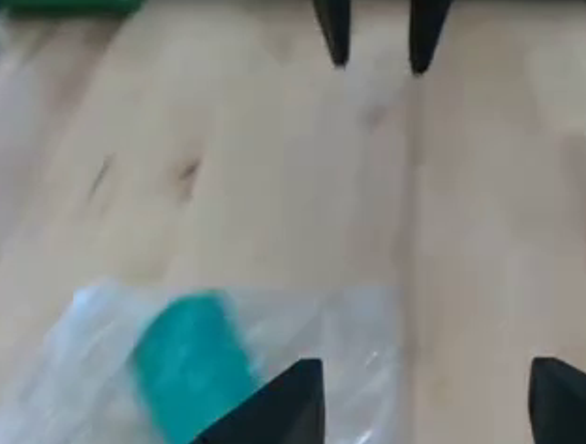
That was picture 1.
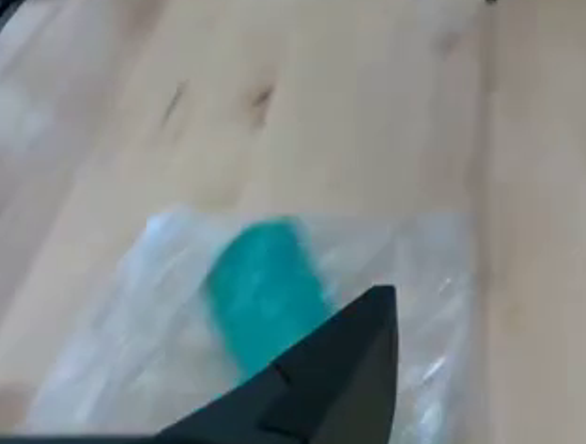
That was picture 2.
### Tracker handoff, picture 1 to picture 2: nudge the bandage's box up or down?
up

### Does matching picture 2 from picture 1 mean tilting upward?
no

